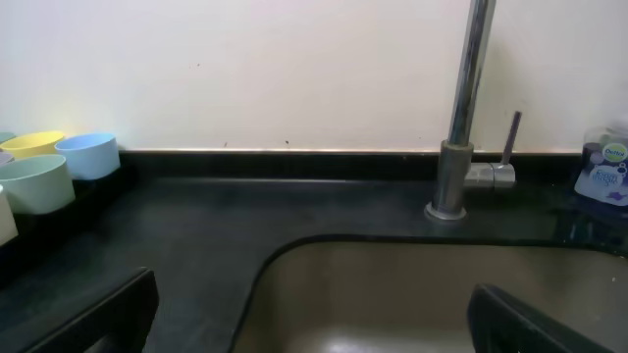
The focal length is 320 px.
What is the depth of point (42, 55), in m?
0.467
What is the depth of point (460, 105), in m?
0.352
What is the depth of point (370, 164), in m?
0.484
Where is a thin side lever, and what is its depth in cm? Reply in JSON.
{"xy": [512, 137], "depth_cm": 37.8}
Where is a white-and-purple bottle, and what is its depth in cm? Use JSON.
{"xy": [606, 172], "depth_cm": 39.3}
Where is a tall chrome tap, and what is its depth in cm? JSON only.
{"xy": [461, 118], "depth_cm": 35.8}
